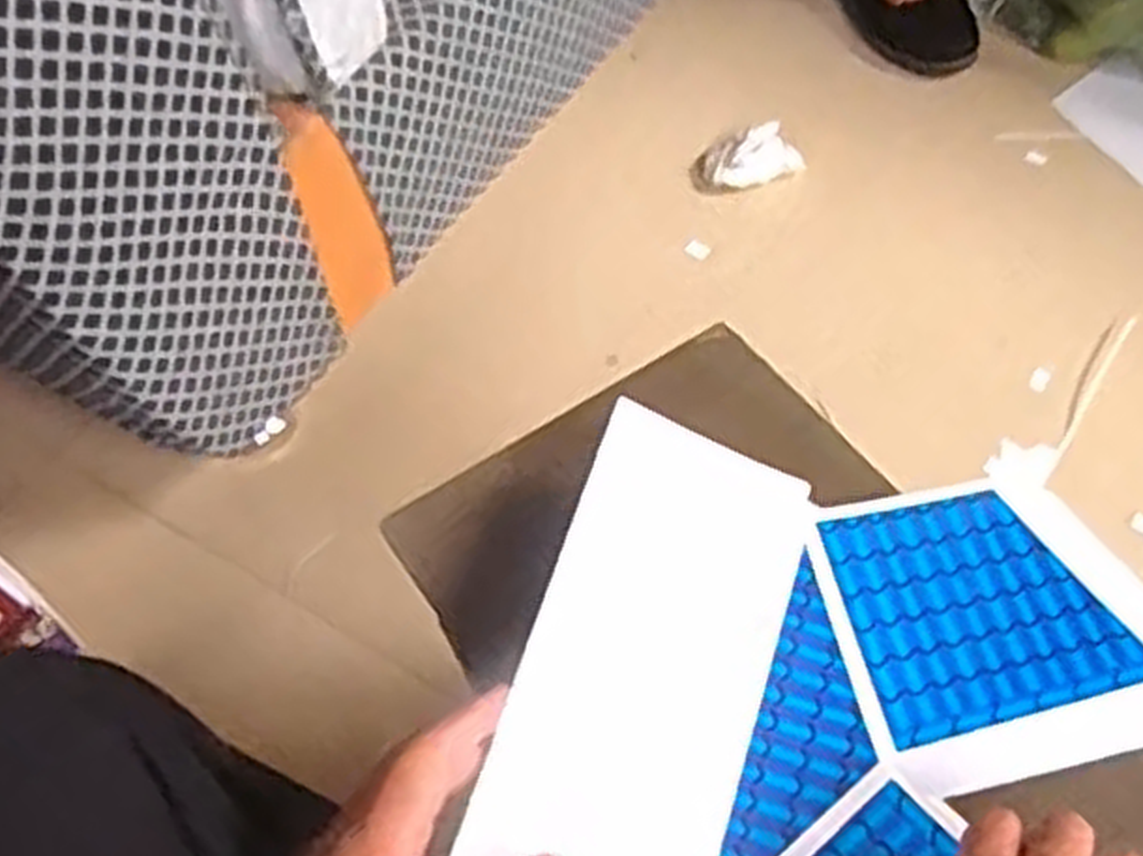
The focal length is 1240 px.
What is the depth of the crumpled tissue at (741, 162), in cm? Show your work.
Edges: (694, 185), (798, 149)
True span: about 10.1 cm
Apparent span = sqrt((798 - 694)^2 + (185 - 149)^2) = 110 px
Distance = focal length * true span / apparent span = 1240 * 10.1 / 110 = 113.9 cm
